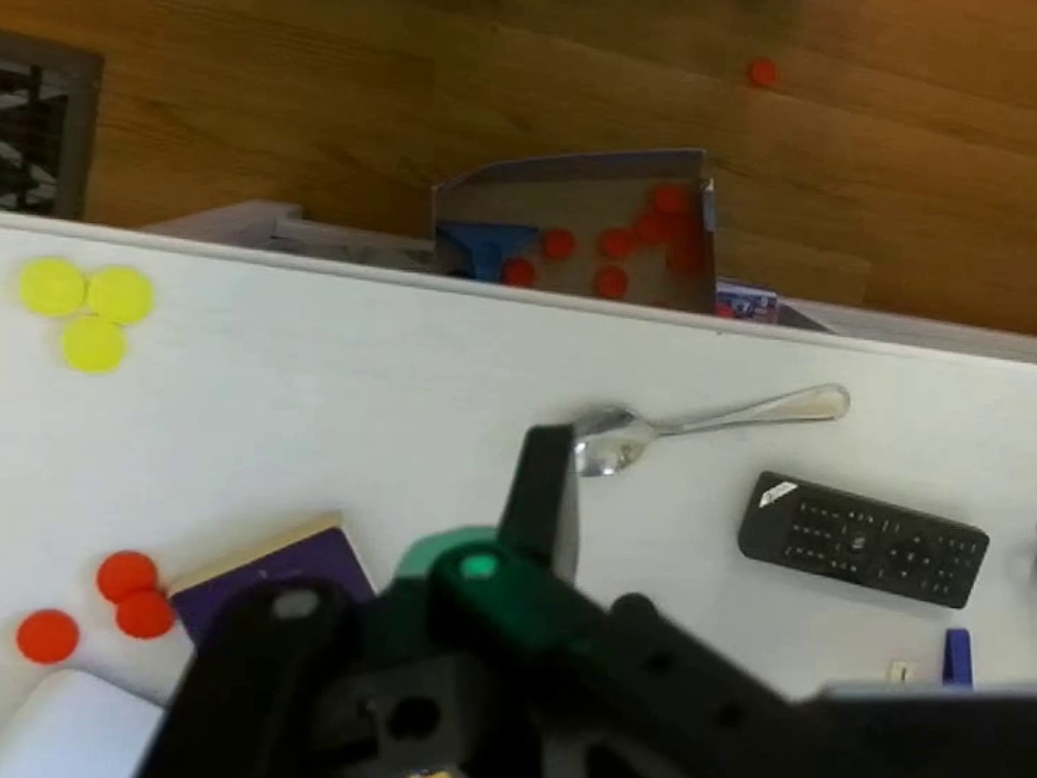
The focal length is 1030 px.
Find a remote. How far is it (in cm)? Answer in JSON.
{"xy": [865, 538], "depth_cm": 65.4}
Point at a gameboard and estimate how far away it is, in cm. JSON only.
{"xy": [956, 657], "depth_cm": 69.9}
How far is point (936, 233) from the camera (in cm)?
139.2
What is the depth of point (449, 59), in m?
1.244
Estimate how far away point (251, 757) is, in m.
0.087
